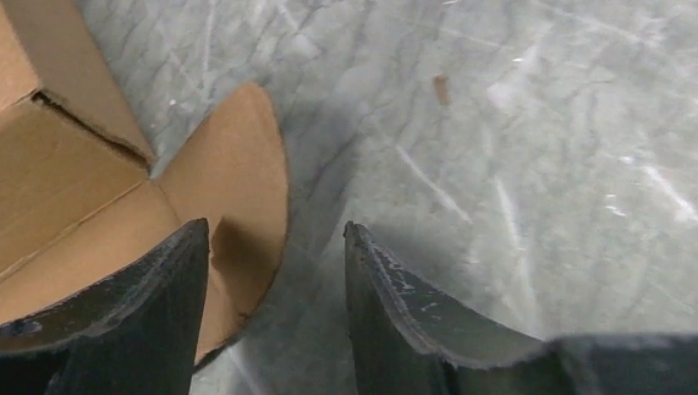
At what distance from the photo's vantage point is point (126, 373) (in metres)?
0.08

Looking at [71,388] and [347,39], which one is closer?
[71,388]

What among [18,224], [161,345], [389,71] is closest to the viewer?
[161,345]

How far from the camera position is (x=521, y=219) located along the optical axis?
0.507 feet

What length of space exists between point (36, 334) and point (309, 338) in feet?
0.30

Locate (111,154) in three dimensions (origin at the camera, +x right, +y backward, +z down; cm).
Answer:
(-6.8, -14.5, -1.2)

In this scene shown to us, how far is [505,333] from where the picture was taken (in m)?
0.08

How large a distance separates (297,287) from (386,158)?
0.155ft

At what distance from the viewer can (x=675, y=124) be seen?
0.514 ft

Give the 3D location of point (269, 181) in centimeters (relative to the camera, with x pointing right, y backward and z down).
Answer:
(-2.2, -14.2, -0.4)

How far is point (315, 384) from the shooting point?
0.15 metres

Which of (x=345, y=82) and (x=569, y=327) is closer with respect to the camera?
(x=569, y=327)

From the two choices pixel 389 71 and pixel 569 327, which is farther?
pixel 389 71

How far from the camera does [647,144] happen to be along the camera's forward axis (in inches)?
6.15

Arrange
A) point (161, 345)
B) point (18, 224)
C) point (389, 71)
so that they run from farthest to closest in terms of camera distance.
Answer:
point (389, 71) → point (18, 224) → point (161, 345)

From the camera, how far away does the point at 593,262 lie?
15.0 cm

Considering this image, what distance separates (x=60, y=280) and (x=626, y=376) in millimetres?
166

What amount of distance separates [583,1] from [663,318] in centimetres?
9.6

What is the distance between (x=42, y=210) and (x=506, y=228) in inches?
5.26

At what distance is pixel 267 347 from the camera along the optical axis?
0.15 metres

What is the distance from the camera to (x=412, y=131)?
0.16m

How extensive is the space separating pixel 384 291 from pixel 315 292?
0.06m

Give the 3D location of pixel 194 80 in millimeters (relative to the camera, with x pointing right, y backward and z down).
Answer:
(-53, -176, -41)
